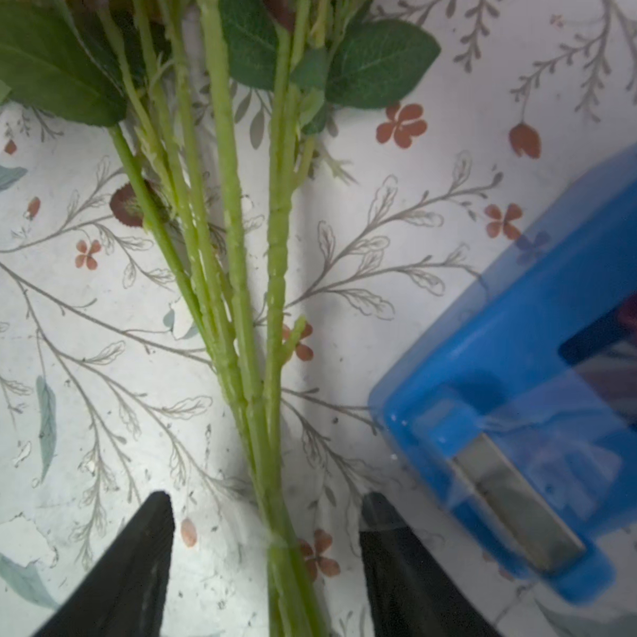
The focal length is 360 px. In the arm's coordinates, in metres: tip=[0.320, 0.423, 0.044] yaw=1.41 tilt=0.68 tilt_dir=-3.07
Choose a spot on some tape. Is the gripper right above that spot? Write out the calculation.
Tape: pixel (534, 353)
Going straight down, the gripper lands at: (273, 506)
Offset right in the picture ≈ 0.064 m
Offset up in the picture ≈ 0.039 m
Picture right, in the arm's axes = (cos(yaw), sin(yaw)) = (cos(1.41), sin(1.41)) = (0.160, 0.987)
Picture up, in the arm's axes = (-sin(yaw), cos(yaw)) = (-0.987, 0.160)
Move = offset right × picture right + offset up × picture up = 0.064 × (0.160, 0.987) + 0.039 × (-0.987, 0.160) = (-0.028, 0.069) m
Goal = tip + move = (0.320, 0.423) + (-0.028, 0.069) = (0.292, 0.492) m
Distance to move = √((-0.028)² + 0.069²) = 0.074 m
Lined up (within 0.02 m)? 0.074 ≥ 0.02, so no
